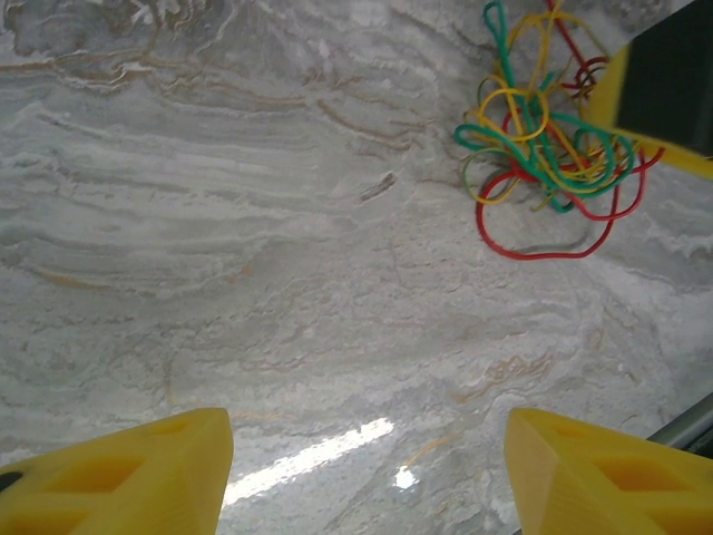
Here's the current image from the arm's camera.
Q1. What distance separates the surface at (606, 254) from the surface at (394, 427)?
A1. The Euclidean distance from the surface at (606, 254) to the surface at (394, 427) measures 19.1cm.

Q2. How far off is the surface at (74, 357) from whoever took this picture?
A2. The camera sees the surface at (74, 357) at a depth of 15.3cm.

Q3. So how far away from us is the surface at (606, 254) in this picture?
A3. The distance from the camera to the surface at (606, 254) comes out to 29.2cm.

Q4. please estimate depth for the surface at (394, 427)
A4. The photo places the surface at (394, 427) at a depth of 20.7cm.

